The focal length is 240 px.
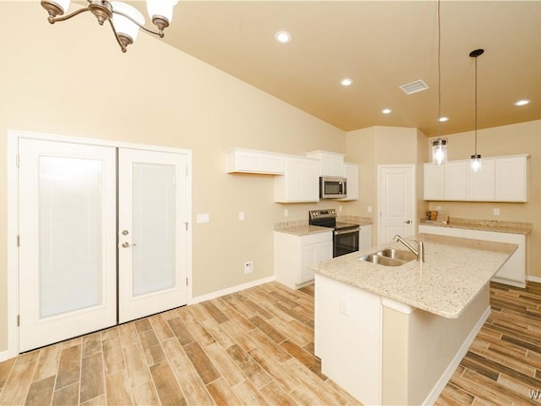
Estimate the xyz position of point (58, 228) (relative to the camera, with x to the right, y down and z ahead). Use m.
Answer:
(-2.24, 0.27, 2.62)

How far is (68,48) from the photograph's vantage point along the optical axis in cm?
261

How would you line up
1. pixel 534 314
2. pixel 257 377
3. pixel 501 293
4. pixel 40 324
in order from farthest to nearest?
pixel 501 293 → pixel 534 314 → pixel 40 324 → pixel 257 377

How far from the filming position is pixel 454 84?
10.1 feet

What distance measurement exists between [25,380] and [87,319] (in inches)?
27.2

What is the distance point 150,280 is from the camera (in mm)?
3171

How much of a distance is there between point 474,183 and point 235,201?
450 centimetres

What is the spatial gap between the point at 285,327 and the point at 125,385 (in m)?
1.57

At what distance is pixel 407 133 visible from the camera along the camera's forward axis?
4.92m

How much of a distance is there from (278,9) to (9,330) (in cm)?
405

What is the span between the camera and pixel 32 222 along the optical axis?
2.49 m

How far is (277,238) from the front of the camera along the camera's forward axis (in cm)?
424

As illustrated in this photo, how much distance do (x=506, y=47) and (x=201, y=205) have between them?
12.7 feet

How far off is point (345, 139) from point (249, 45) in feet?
11.1

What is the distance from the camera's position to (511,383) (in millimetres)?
1920

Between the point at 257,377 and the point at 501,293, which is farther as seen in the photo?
the point at 501,293

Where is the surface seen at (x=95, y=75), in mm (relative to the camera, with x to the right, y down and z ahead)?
(-1938, -1415, 2746)

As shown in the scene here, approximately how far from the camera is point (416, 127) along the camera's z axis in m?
4.85

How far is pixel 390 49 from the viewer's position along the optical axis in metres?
2.63

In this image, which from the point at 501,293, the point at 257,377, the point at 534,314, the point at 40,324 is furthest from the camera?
the point at 501,293

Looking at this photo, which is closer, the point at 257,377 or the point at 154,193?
the point at 257,377

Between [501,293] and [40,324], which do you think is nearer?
[40,324]

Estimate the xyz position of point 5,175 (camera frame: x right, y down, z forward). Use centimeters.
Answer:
(-250, -26, 236)
